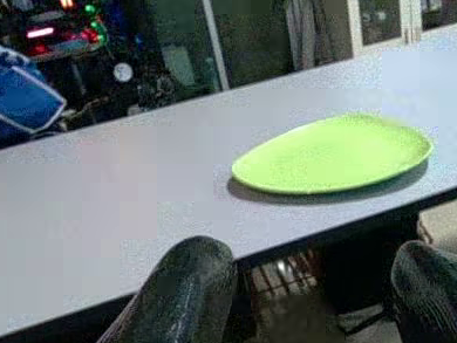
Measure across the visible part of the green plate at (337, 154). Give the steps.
Actual span ≈ 20.8 cm
Endpoints: (233, 178), (426, 135)
Span in the image = √((426 − 233)² + (178 − 135)²) = 198 px
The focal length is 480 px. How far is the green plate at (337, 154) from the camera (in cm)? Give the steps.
Distance = focal length × actual span ÷ span in the image = 480 × 20.8 ÷ 198 = 50.4 cm
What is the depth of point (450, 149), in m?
0.49
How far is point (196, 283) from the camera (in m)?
0.08
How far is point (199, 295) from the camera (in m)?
0.07
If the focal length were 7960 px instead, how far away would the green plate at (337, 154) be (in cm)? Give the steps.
Distance = focal length × actual span ÷ span in the image = 7960 × 20.8 ÷ 198 = 836.2 cm
